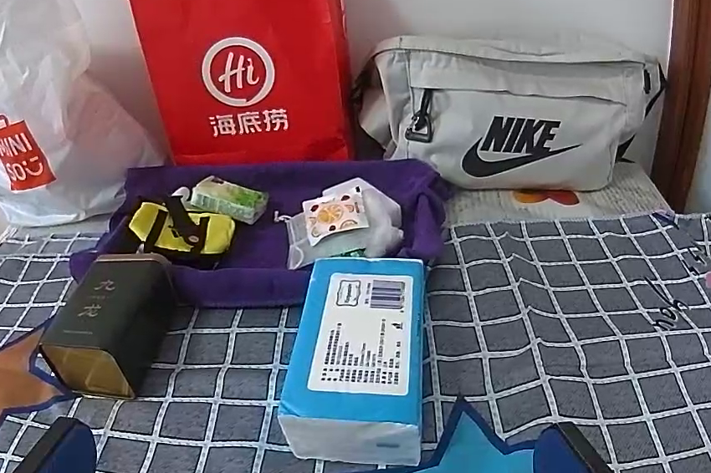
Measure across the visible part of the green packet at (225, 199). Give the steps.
Actual span ≈ 8.5 cm
Endpoints: (191, 189), (264, 211)
Apparent span = √((264 - 191)² + (211 - 189)²) = 76 px
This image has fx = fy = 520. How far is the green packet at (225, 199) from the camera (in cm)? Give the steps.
Depth = focal length × actual span / apparent span = 520 × 8.5 / 76 = 58.2 cm
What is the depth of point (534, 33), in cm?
59.7
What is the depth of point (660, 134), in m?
0.65
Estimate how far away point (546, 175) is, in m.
0.56
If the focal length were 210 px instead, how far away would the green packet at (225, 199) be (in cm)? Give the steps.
Depth = focal length × actual span / apparent span = 210 × 8.5 / 76 = 23.5 cm
